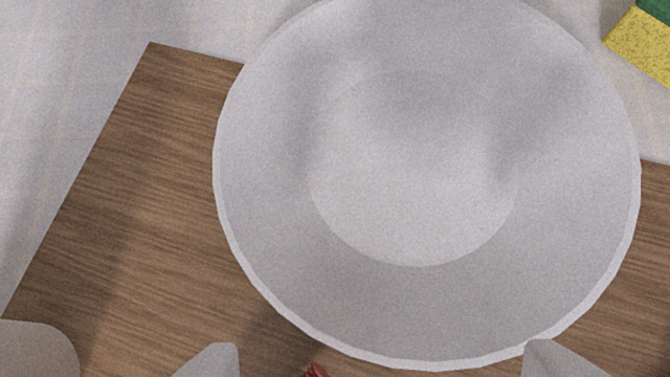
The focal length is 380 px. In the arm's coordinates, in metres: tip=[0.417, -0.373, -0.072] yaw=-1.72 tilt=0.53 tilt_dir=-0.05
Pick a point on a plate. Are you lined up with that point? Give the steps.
Plate: pixel (426, 178)
Going straight down, the gripper lands at: (377, 355)
Gap right in the picture ≈ 0.025 m
Gap up in the picture ≈ 0.069 m
Picture right, in the arm's axes = (cos(yaw), sin(yaw)) = (cos(-1.72), sin(-1.72)) = (-0.149, -0.989)
Picture up, in the arm's axes = (-sin(yaw), cos(yaw)) = (0.989, -0.149)
Move = gap right × picture right + gap up × picture up = 0.025 × (-0.149, -0.989) + 0.069 × (0.989, -0.149) = (0.065, -0.035) m
Goal = tip + move = (0.417, -0.373) + (0.065, -0.035) = (0.482, -0.408) m
Distance to move = √(0.065² + (-0.035)²) = 0.074 m
Lined up (within 0.02 m)? 0.074 ≥ 0.02, so no
